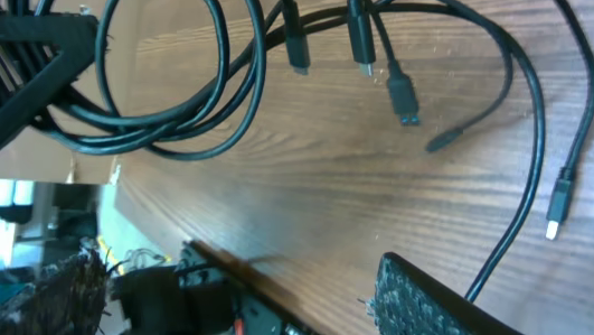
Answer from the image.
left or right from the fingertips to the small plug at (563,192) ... right
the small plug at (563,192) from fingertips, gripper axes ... right by 8.4 inches, down by 2.5 inches, forward by 5.3 inches
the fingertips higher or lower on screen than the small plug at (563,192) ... lower
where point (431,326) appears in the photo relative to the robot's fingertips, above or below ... below
